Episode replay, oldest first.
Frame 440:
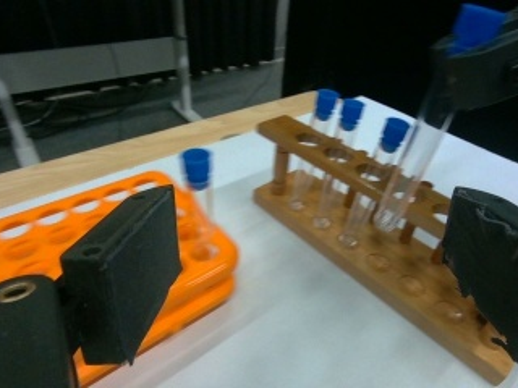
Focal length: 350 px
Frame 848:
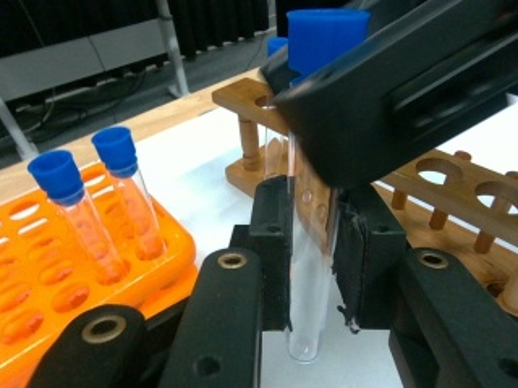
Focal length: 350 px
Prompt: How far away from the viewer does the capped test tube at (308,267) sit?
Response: 0.3 feet

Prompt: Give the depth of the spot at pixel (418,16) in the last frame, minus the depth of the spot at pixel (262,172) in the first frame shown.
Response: -1.1 feet

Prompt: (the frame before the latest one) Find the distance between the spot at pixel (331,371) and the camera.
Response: 0.7 feet

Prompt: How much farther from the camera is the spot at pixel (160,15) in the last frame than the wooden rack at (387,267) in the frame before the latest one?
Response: 4.3 feet

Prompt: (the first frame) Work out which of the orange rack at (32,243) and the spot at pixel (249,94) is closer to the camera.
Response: the orange rack at (32,243)

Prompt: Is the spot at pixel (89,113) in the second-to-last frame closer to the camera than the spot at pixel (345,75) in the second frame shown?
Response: no

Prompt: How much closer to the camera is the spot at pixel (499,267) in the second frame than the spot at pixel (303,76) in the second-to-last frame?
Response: 4.3 feet

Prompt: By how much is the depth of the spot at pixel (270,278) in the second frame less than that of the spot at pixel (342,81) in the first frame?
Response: 4.2 feet

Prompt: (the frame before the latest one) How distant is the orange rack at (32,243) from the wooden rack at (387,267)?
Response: 0.8 feet

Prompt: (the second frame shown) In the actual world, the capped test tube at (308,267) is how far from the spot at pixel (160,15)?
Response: 5.8 feet

